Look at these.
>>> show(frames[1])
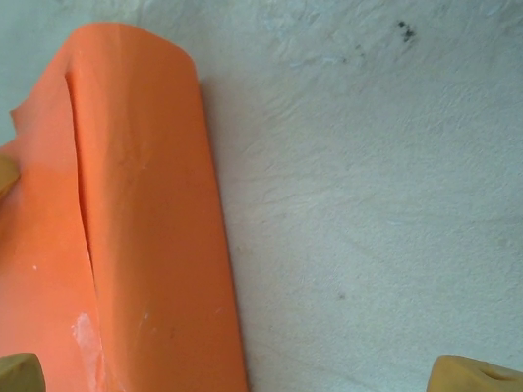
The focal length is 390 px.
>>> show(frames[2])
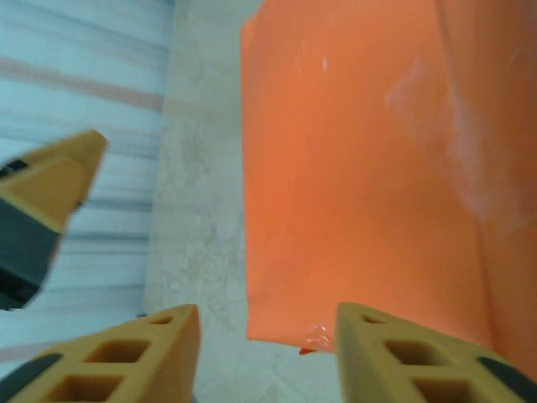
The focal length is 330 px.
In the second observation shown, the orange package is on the right.
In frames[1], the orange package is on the left.
